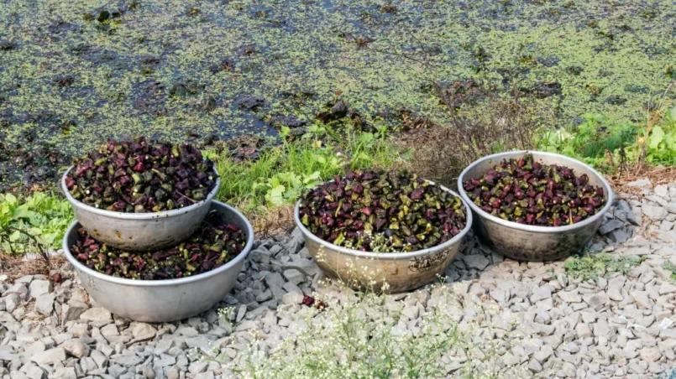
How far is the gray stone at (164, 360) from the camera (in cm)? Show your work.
Endpoints: (153, 360), (175, 360)
Physical span ~ 8.9 cm
Span in pixels = 175 - 153 = 22 px
Focal length ~ 940 px
Distance = focal length * physical span / span in pixels = 940 * 8.9 / 22 = 380.3 cm
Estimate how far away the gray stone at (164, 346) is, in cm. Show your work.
Endpoints: (168, 338), (157, 355)
Physical span ~ 8.2 cm
Span in pixels = sqrt((168 - 157)**2 + (355 - 338)**2) = 20 px
Distance = focal length * physical span / span in pixels = 940 * 8.2 / 20 = 385.4 cm
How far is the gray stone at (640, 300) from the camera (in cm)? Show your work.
Endpoints: (635, 290), (648, 309)
Physical span ~ 10.0 cm
Span in pixels = sqrt((648 - 635)**2 + (309 - 290)**2) = 23 px
Distance = focal length * physical span / span in pixels = 940 * 10.0 / 23 = 408.7 cm
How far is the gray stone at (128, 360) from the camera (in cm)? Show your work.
Endpoints: (112, 360), (144, 360)
Physical span ~ 12.7 cm
Span in pixels = 144 - 112 = 32 px
Distance = focal length * physical span / span in pixels = 940 * 12.7 / 32 = 373.1 cm
